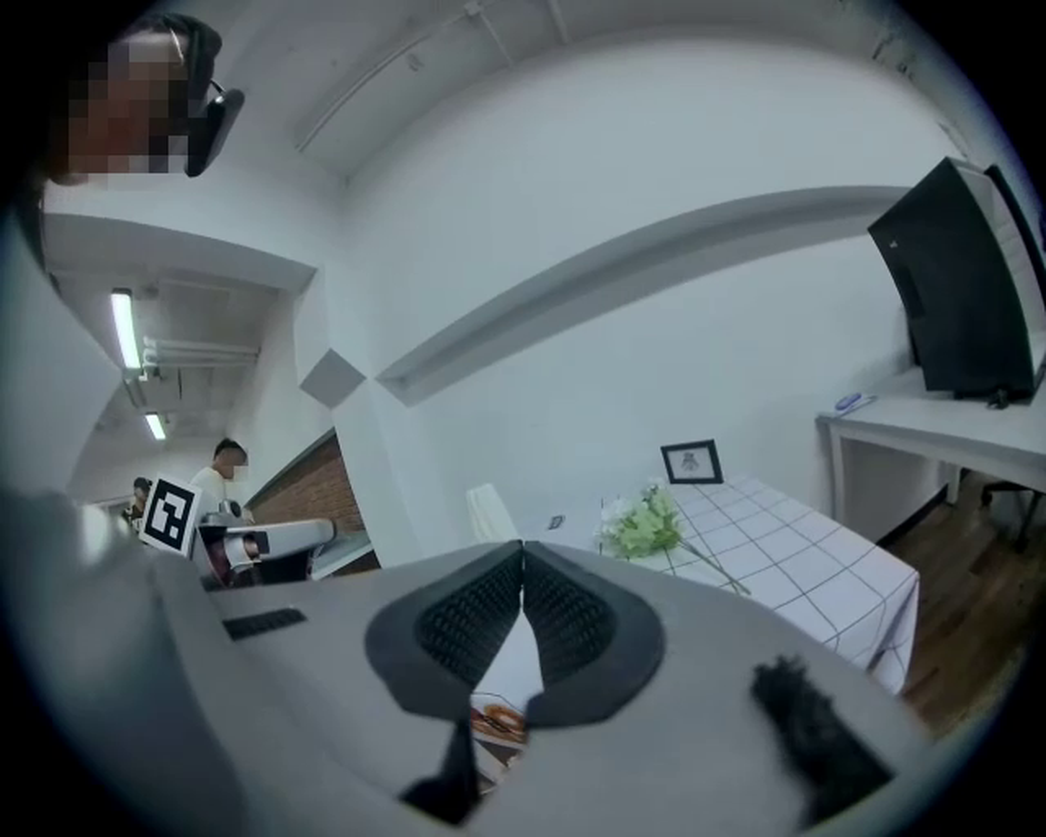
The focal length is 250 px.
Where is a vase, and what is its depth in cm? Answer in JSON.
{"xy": [489, 510], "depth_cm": 37.0}
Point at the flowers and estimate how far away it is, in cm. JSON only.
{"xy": [639, 528], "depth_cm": 36.5}
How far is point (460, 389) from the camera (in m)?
0.997
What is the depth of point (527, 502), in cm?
93.1
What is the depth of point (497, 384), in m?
0.934
